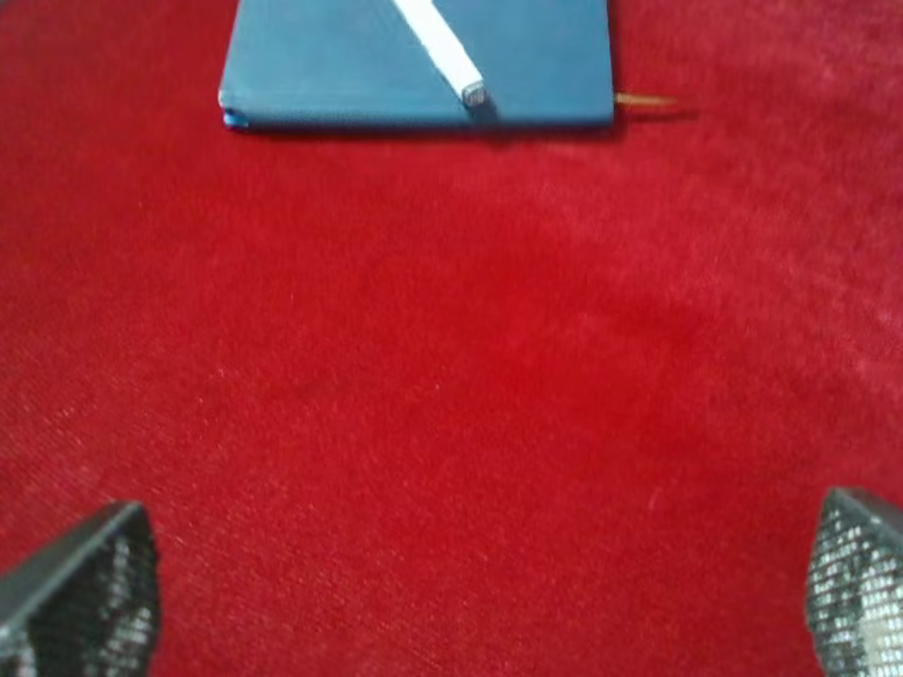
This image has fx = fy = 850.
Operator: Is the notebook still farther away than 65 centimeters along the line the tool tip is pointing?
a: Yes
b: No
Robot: b
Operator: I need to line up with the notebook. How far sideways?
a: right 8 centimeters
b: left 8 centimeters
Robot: b
